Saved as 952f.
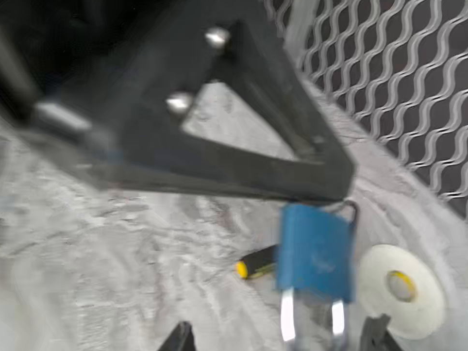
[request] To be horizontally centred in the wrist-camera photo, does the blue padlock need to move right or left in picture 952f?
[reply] Left.
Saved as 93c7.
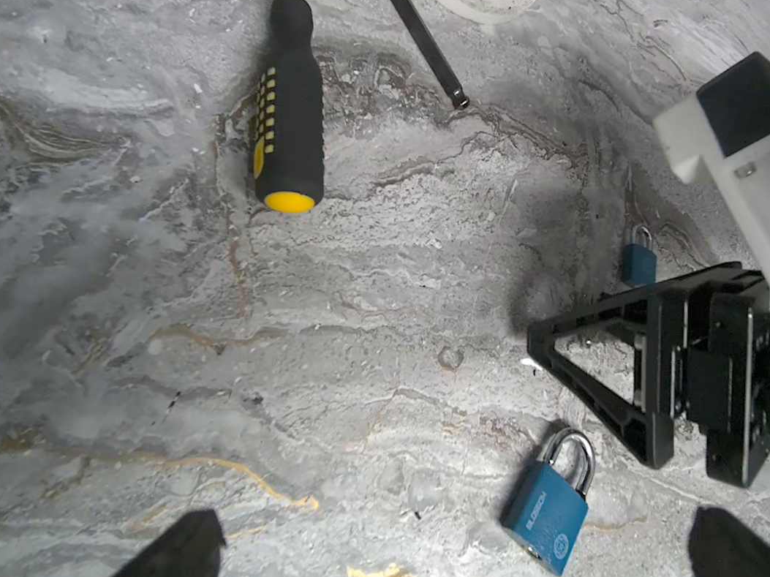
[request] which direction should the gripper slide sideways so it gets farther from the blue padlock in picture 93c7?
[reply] Left.
